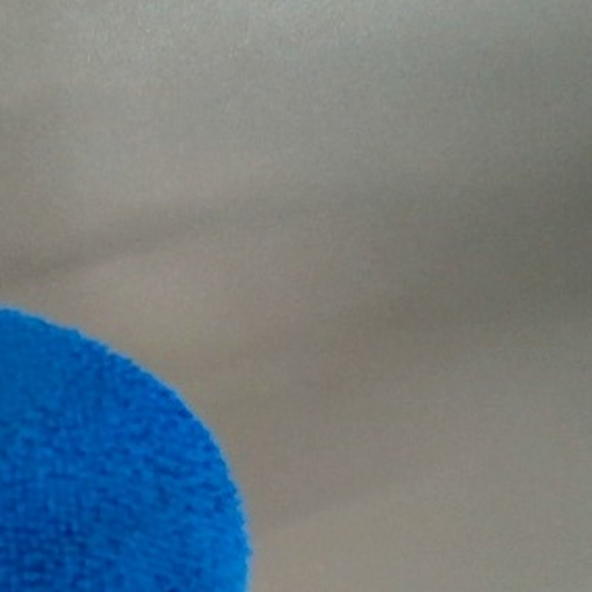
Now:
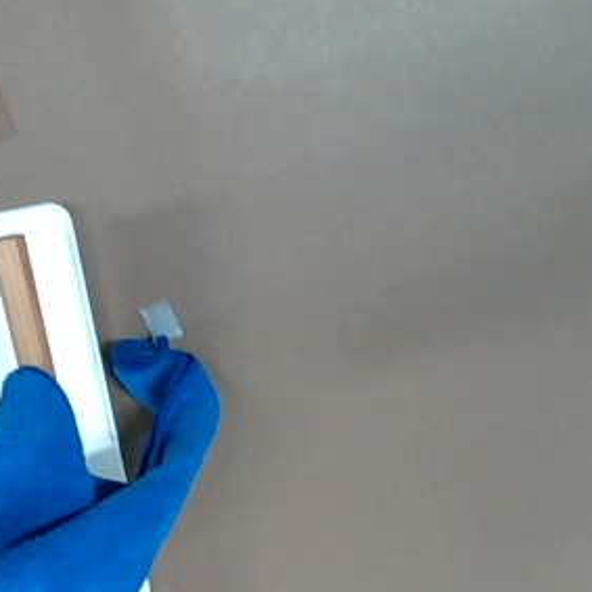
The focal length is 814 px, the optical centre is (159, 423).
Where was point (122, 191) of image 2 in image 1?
out of view
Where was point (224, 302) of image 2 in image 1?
[117, 277]
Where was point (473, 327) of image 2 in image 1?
[495, 303]
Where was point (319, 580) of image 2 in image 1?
out of view
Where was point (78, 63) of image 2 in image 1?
out of view
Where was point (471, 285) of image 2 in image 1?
[493, 239]
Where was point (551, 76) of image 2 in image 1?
out of view
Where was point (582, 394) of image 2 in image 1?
out of view
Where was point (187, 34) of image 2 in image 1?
out of view
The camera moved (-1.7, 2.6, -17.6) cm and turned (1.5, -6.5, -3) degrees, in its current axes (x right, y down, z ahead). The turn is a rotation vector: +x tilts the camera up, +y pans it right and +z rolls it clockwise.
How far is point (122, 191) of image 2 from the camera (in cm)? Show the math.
Match in image 1: out of view, so can't triangulate
Estimated depth ≈ 41.8 cm
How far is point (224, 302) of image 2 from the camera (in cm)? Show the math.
Match in image 1: (117, 277)
Lens distortion: small
With the camera's turn undone = (117, 277) rotated by (-1.5, 6.5, 3) degrees = (217, 299)
Shift in x = 217 - 224 = -7 px, too small to triangulate
Estimated depth ≈ 44.6 cm
